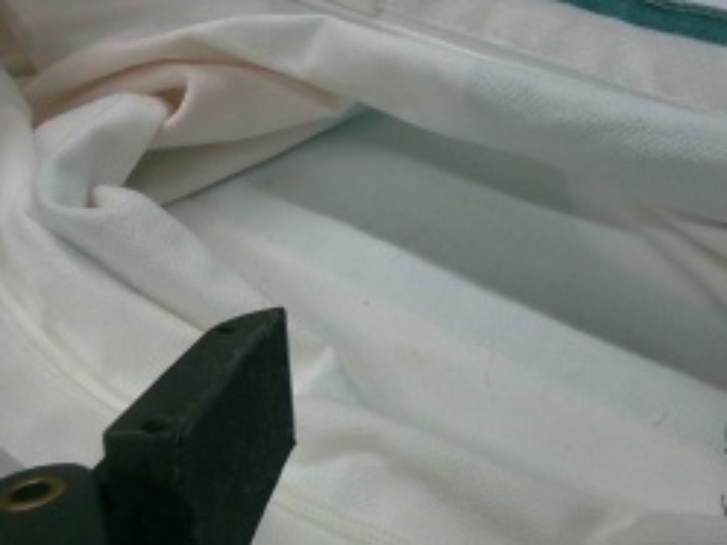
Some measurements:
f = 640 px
From where this photo was taken, how far away is pixel [658, 174]?
Options: 47 mm | 142 mm | 81 mm
Answer: 142 mm
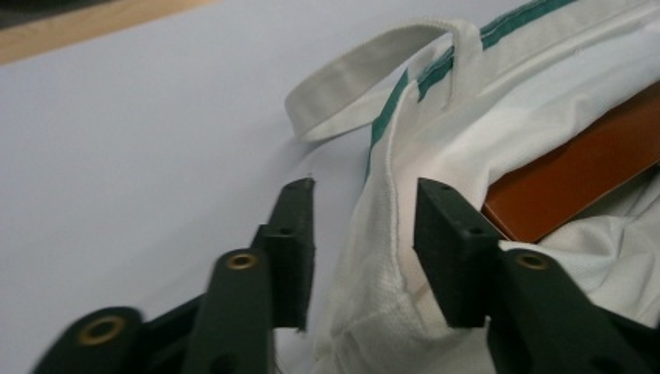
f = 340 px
From where this photo was taken, how far away is pixel [371, 17]?
Options: 329 mm | 714 mm
Answer: 329 mm
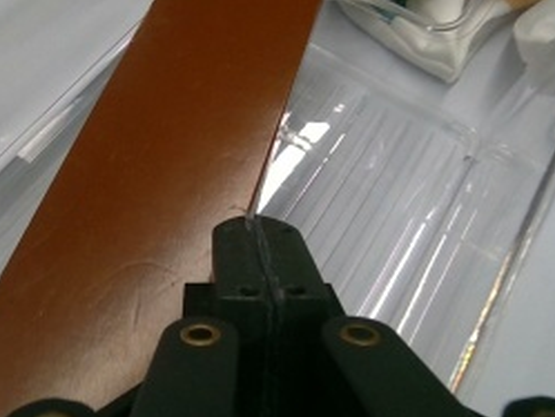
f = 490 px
From where this photo was taken, how far away is pixel [409, 154]?
Options: 399 mm | 209 mm | 109 mm | 763 mm
Answer: 209 mm
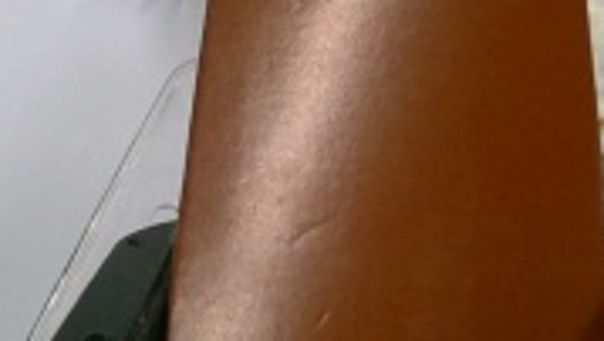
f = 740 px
From where this photo was taken, how far away is pixel [167, 315]?
Options: 41 mm | 81 mm | 114 mm | 57 mm
Answer: 81 mm
